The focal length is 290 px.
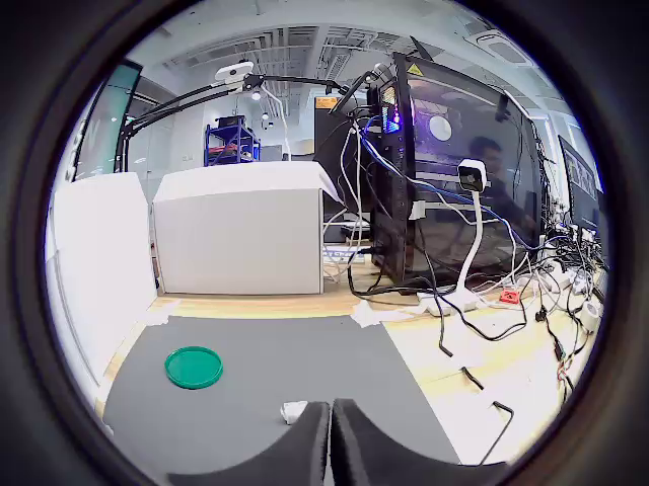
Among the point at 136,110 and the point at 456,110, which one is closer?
the point at 456,110

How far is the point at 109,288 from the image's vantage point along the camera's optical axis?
0.284 m

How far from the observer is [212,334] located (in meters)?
0.374

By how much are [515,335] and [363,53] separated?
13.279ft

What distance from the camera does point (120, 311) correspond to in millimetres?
313

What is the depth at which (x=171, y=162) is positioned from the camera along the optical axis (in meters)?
3.626

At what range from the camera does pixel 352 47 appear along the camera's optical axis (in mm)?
2818

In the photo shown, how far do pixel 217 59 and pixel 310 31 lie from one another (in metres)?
1.531

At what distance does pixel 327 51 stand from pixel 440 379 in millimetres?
4217

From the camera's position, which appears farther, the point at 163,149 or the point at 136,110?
the point at 163,149

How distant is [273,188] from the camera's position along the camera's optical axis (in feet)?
1.530

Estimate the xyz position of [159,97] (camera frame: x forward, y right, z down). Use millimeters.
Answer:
(2636, -2485, -2281)

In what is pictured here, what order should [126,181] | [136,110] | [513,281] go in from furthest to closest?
1. [136,110]
2. [513,281]
3. [126,181]

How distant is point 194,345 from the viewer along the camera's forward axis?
1.112ft

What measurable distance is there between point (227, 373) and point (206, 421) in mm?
95

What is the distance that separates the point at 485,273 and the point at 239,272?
0.508 m

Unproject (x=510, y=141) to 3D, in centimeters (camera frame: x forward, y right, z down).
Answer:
(45.4, 42.5, -25.6)

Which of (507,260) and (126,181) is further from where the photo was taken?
(507,260)

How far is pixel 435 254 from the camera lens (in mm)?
512

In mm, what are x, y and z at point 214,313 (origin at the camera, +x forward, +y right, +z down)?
(440, -190, 105)

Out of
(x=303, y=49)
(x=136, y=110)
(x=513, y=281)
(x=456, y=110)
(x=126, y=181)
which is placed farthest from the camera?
(x=303, y=49)

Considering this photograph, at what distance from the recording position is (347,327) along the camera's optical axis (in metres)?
0.411

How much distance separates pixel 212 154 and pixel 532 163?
3.750 m
